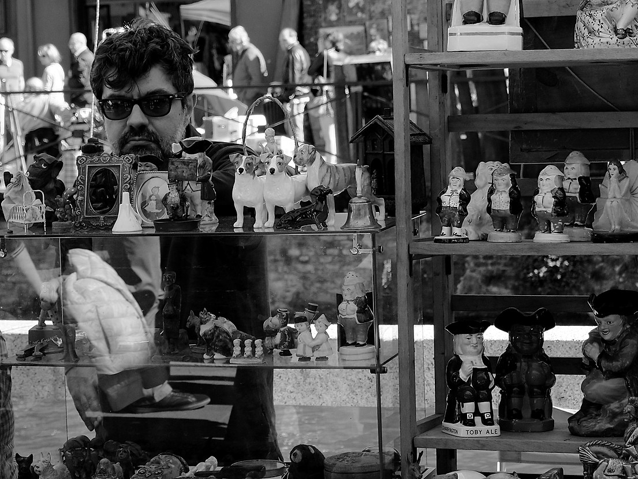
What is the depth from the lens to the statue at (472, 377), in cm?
359.1
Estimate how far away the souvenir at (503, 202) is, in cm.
368.2
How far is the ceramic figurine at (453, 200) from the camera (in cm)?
355.1
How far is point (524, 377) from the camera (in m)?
3.671
